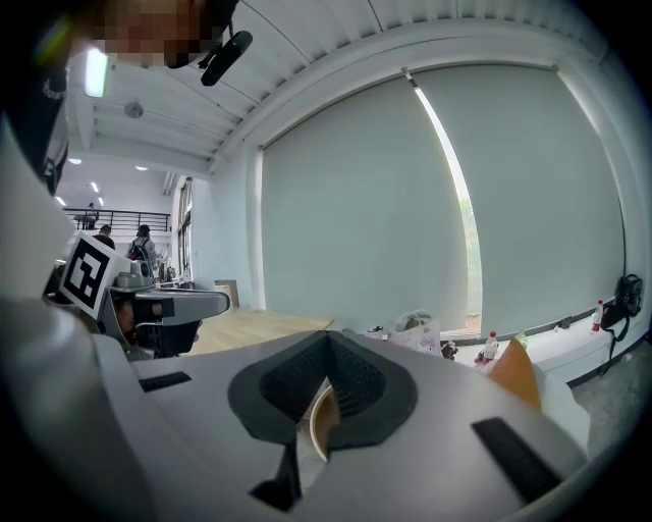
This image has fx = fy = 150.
Check: the spot at pixel [261, 251] nearer than 90 cm to camera?
(1) No (2) Yes
Answer: (1)
What is the Euclidean distance between the spot at pixel [386, 178] and the spot at pixel [261, 251]?
(1) 133.2 cm (2) 282.0 cm (3) 410.3 cm (4) 193.8 cm
Answer: (1)
What's the distance to the spot at pixel [350, 265] from the camera position?
(1) 216.8 cm (2) 54.9 cm (3) 430.8 cm (4) 109.1 cm
Answer: (4)
Now find how far the spot at pixel [446, 264] is from the spot at pixel [278, 211].
(1) 143.4 cm (2) 94.5 cm
Answer: (1)
depth check: the spot at pixel [355, 218] vs the spot at pixel [278, 211], which is farther
(1) the spot at pixel [278, 211] (2) the spot at pixel [355, 218]
Answer: (1)
Less than 200 cm between the lens and the spot at pixel [446, 264]?
(1) No (2) Yes
Answer: (2)
Is the spot at pixel [196, 162] less than 350 cm out from the lens?
(1) Yes (2) No
Answer: (1)
